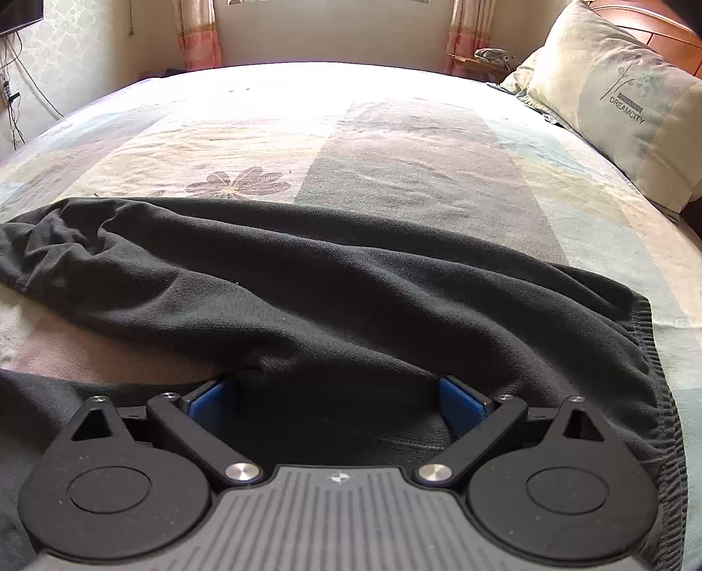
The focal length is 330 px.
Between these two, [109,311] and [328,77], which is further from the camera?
[328,77]

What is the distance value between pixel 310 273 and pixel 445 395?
0.098 m

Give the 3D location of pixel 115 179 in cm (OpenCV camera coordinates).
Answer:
(-28.0, -15.2, 31.4)

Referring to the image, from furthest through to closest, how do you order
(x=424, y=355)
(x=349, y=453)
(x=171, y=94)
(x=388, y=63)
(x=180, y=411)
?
(x=388, y=63), (x=171, y=94), (x=424, y=355), (x=349, y=453), (x=180, y=411)

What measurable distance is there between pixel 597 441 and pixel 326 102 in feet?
1.954

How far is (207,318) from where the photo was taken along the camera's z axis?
141mm

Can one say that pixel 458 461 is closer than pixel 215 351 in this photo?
Yes

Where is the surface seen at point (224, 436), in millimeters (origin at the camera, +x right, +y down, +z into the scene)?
(-45, 51, 112)

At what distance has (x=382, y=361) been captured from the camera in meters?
0.134

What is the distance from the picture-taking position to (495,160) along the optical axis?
0.357m

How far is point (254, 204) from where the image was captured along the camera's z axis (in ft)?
0.795

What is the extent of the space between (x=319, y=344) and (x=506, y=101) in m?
0.991

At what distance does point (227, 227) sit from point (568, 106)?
2.757 ft

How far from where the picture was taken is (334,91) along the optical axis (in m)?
0.572

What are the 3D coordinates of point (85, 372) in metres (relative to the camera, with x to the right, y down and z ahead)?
(-0.151, 0.041, 0.146)

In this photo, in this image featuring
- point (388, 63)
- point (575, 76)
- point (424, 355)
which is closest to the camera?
point (424, 355)

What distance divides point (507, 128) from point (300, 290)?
0.548 m

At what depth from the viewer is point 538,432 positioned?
7.6cm

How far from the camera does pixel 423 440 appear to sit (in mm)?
127

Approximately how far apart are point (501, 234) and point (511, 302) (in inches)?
4.15

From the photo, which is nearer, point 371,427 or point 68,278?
point 371,427

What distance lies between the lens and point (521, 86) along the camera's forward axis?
0.907 metres

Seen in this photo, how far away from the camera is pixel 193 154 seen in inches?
13.66
